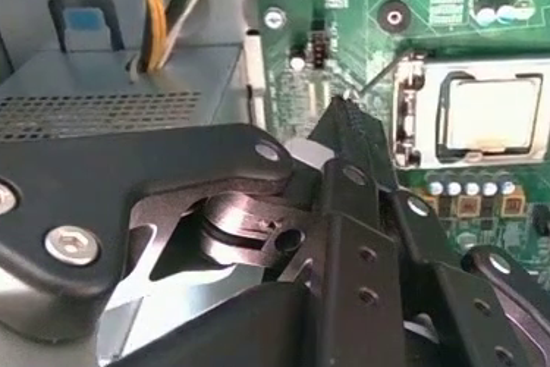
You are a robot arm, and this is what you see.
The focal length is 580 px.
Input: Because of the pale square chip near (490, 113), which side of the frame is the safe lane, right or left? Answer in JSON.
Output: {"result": "left"}
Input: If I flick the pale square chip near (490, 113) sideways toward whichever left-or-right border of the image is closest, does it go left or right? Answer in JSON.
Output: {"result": "right"}
